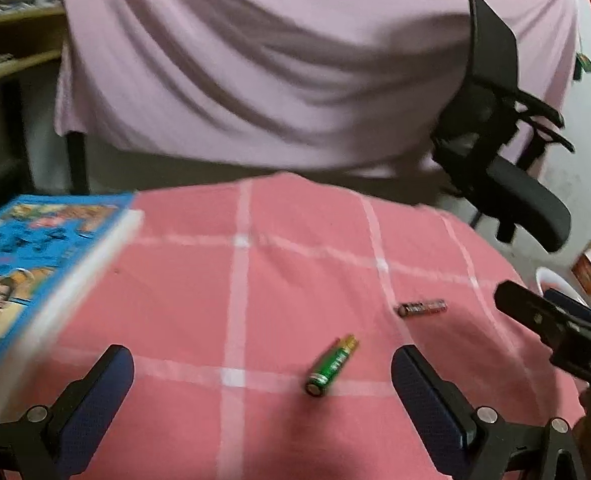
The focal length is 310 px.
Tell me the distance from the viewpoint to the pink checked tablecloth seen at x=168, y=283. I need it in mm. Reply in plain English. The pink checked tablecloth seen at x=168, y=283 is at a depth of 161 millimeters.
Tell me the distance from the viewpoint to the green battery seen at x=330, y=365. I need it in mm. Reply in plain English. The green battery seen at x=330, y=365 is at a depth of 135 millimeters.
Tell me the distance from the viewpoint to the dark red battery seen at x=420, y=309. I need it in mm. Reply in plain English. The dark red battery seen at x=420, y=309 is at a depth of 194 millimeters.
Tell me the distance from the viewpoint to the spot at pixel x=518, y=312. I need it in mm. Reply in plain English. The spot at pixel x=518, y=312 is at a depth of 139 millimeters.
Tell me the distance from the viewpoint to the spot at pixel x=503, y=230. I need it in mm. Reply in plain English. The spot at pixel x=503, y=230 is at a depth of 774 millimeters.
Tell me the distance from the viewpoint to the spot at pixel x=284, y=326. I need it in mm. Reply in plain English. The spot at pixel x=284, y=326 is at a depth of 155 millimeters.
